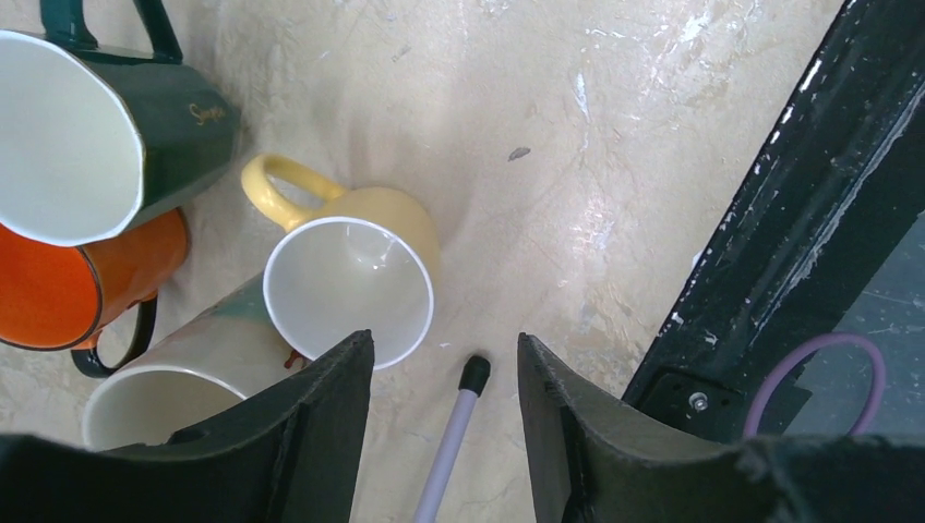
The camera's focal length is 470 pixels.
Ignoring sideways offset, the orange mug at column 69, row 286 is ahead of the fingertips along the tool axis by 4 in.
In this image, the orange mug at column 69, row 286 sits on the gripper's left.
